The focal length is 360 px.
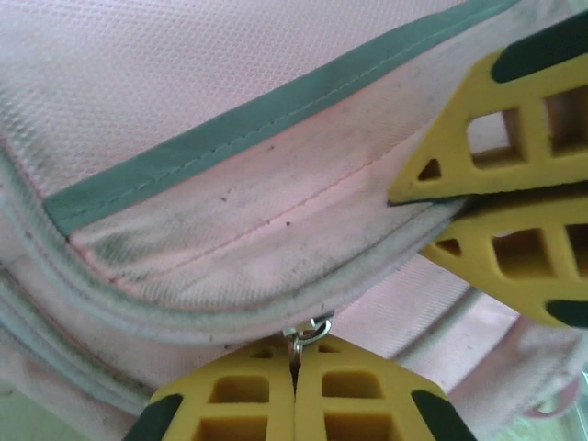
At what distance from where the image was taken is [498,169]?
0.068 metres

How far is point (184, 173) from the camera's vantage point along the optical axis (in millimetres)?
88

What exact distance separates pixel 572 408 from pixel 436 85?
0.199 meters

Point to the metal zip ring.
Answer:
(310, 331)

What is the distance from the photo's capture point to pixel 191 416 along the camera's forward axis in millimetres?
58

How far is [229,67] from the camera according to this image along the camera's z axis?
10.0 centimetres

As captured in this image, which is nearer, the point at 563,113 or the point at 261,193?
the point at 563,113

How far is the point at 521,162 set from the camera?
2.58 inches

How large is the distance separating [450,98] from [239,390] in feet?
0.238

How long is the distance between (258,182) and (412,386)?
2.25 inches

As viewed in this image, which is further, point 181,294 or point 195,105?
point 195,105

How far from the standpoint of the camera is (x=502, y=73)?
0.063 m

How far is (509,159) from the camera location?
2.72 inches

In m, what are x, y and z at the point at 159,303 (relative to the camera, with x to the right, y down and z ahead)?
(-0.026, 0.017, 0.072)

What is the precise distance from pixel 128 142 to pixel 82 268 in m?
0.032

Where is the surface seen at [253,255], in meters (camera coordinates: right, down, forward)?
(-0.008, 0.008, 0.081)

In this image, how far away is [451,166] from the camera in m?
0.074
